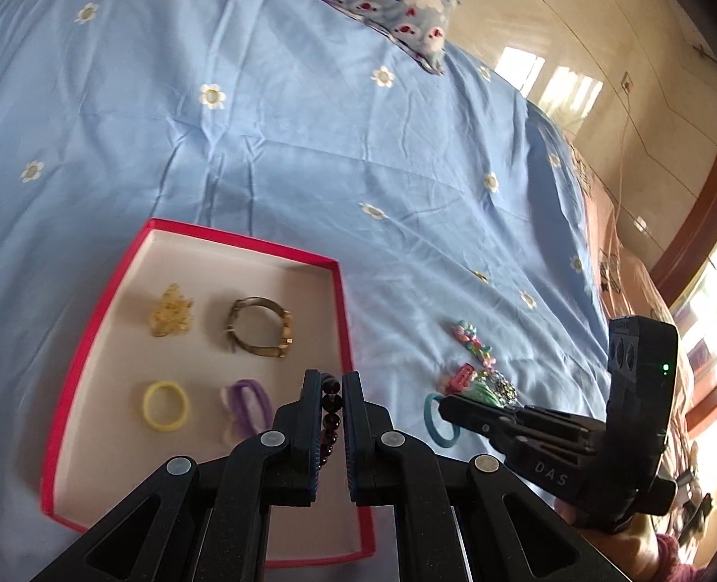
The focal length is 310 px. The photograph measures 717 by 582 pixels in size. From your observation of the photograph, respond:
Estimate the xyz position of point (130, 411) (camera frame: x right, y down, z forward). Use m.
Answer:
(-0.159, 0.085, 0.158)

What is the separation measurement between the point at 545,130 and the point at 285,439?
3.343ft

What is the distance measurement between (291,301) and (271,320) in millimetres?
33

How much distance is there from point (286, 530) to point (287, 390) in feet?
0.37

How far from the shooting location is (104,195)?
0.30 m

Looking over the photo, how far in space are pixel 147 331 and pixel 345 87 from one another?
510 millimetres

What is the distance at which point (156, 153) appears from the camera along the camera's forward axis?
349 millimetres

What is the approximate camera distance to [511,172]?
66.3 cm

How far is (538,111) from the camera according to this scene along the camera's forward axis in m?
0.73

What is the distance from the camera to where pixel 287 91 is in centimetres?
43.1

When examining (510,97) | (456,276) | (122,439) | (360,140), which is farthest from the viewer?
(510,97)

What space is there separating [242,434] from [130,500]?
158mm

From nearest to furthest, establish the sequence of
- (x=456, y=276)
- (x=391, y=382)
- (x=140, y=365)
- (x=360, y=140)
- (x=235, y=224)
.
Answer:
(x=140, y=365), (x=391, y=382), (x=235, y=224), (x=456, y=276), (x=360, y=140)

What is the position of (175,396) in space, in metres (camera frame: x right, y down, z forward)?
(-0.131, 0.077, 0.182)

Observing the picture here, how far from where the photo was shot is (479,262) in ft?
1.75

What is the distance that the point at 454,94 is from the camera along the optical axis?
0.55 m

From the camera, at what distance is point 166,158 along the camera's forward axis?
1.176 feet

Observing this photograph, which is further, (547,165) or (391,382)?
(547,165)

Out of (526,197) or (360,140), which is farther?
(526,197)

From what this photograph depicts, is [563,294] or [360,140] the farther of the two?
[563,294]

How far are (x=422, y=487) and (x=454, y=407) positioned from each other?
15.0cm

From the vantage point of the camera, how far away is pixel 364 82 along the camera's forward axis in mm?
480

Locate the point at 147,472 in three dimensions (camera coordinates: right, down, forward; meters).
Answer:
(-0.135, 0.119, 0.137)
